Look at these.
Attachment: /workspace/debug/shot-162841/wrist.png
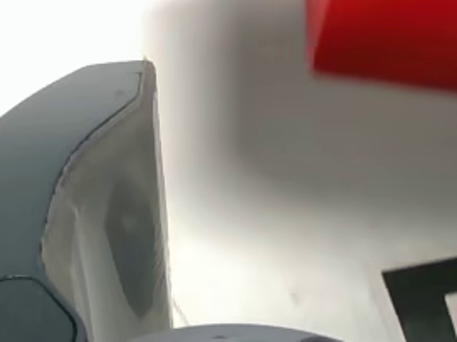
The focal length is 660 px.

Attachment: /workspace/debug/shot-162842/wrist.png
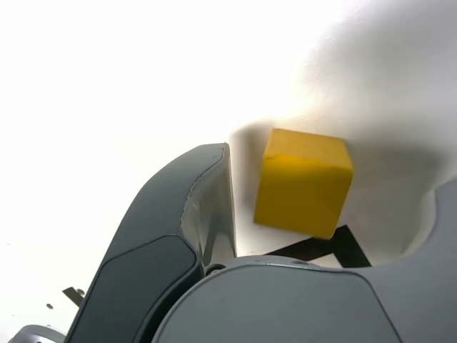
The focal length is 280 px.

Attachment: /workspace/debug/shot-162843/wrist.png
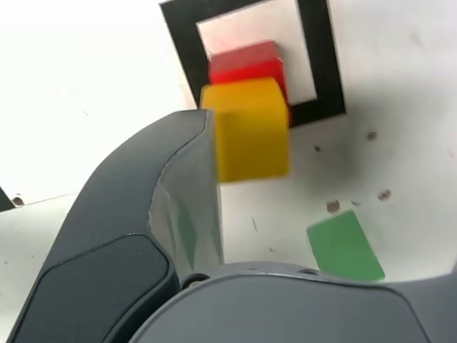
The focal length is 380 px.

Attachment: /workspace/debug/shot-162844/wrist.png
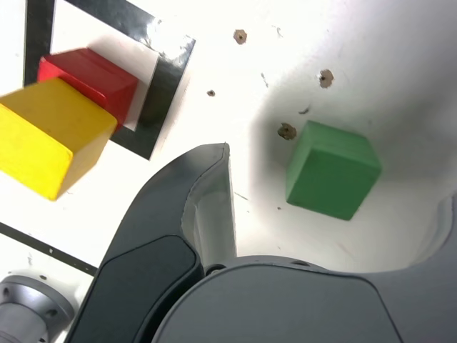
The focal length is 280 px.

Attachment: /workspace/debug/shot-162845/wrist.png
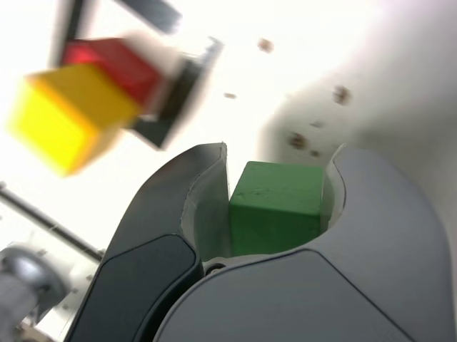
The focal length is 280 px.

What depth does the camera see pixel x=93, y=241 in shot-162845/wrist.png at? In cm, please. 31.1
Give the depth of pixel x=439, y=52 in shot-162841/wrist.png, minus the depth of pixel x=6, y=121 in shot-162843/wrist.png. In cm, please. -11.0
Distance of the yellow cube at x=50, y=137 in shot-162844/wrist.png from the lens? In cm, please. 12.4
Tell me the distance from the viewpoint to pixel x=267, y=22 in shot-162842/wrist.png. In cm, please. 13.7
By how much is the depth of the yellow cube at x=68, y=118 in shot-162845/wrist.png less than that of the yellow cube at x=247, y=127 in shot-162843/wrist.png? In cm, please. 4.6
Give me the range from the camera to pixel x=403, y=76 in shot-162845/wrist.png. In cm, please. 15.6
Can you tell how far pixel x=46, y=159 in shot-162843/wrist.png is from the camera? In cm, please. 27.8
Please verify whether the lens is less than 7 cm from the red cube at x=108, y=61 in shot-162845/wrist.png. No
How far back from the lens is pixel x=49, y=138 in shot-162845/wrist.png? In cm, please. 14.0
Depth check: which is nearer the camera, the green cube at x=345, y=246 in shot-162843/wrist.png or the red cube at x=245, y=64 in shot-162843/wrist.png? red cube
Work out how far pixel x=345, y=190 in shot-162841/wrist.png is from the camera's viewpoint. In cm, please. 22.4
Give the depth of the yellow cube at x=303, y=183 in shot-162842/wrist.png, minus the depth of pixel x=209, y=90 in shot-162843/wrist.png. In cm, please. -7.6
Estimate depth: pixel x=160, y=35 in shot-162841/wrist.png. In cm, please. 19.3
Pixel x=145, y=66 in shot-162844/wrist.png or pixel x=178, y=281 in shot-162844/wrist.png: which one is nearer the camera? pixel x=178, y=281 in shot-162844/wrist.png
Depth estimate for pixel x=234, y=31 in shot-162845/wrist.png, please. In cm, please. 16.9
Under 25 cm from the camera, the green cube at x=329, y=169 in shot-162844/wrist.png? Yes
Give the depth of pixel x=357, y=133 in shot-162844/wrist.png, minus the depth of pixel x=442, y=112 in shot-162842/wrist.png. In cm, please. 4.0
